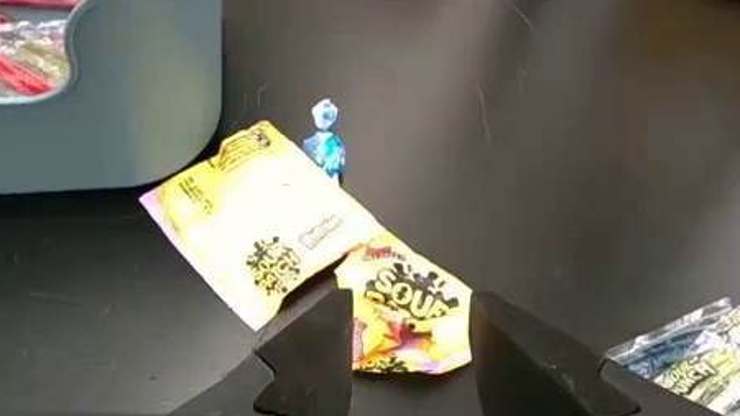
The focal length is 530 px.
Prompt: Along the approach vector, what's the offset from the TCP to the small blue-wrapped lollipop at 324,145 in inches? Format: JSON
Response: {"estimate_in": 6.2}

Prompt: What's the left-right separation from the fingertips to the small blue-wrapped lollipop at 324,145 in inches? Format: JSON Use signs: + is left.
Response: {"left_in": 1.2}

